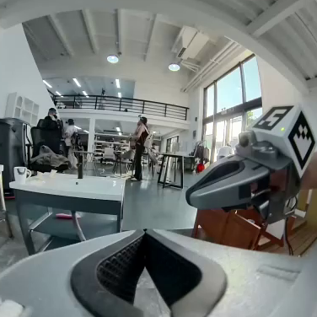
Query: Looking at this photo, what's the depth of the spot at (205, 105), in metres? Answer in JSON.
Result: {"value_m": 6.209}
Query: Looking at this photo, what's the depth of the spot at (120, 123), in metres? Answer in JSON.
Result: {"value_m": 6.613}
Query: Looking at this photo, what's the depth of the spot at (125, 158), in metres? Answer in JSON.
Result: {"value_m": 3.763}
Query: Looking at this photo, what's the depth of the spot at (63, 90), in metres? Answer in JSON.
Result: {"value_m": 5.586}
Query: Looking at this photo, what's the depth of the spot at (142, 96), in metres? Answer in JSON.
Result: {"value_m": 6.480}
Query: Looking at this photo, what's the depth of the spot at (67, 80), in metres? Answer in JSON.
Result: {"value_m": 5.403}
